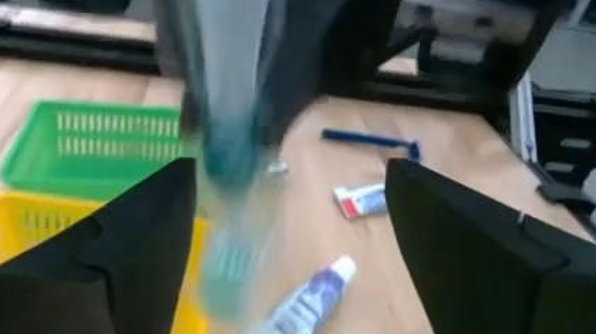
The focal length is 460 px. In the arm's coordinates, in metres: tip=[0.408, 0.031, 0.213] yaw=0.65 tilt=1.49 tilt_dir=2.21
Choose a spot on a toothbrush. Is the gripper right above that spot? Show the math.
Toothbrush: at (222, 29)
Going straight down, the gripper lands at: (295, 182)
Error right in the image ≈ -0.020 m
Error up in the image ≈ -0.012 m (measured parallel to the ground, though from here the point appears above the landing spot)
Image right, in the arm's axes = (cos(yaw), sin(yaw)) = (cos(0.65), sin(0.65)) = (0.796, 0.605)
Image up, in the arm's axes = (-sin(yaw), cos(yaw)) = (-0.605, 0.796)
Move = error right · image right + error up · image up = -0.020 · (0.796, 0.605) + (-0.012) · (-0.605, 0.796) = (-0.009, -0.022) m
Goal = tip + move = (0.408, 0.031) + (-0.009, -0.022) = (0.399, 0.009) m
Length of the move = √((-0.009)² + (-0.022)²) = 0.024 m
Lined up (within 0.02 m)? 0.024 ≥ 0.02, so no
